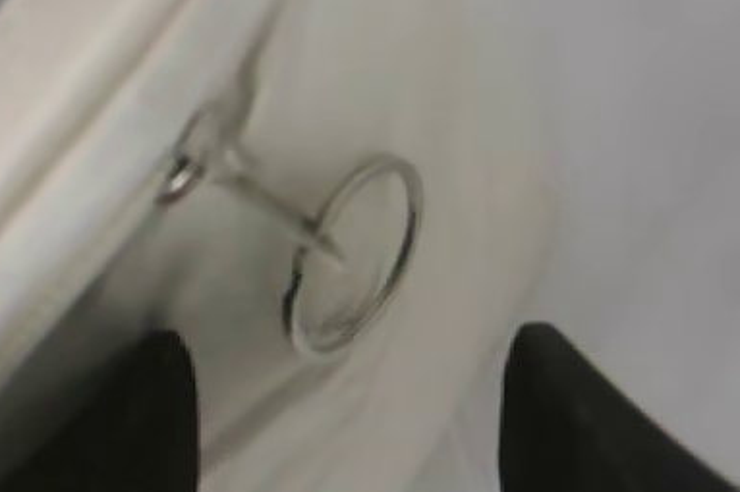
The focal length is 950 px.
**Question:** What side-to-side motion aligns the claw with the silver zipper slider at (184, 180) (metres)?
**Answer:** 0.018 metres to the left.

